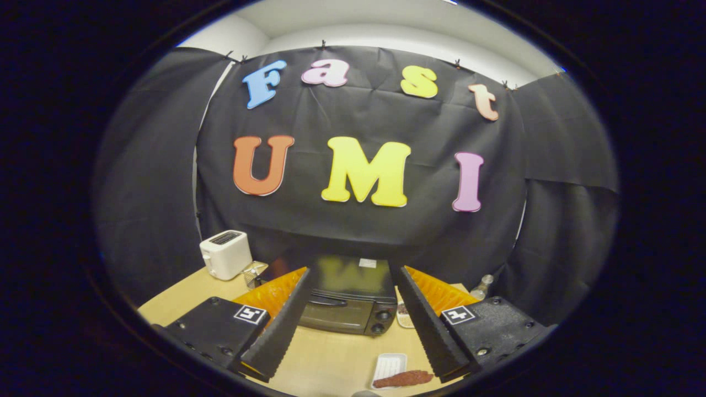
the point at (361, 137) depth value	0.73 m
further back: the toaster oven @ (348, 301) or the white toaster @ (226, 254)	the white toaster
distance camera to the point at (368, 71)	0.67 m
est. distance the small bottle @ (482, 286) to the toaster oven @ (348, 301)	0.73 m
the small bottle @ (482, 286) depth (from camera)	0.59 m
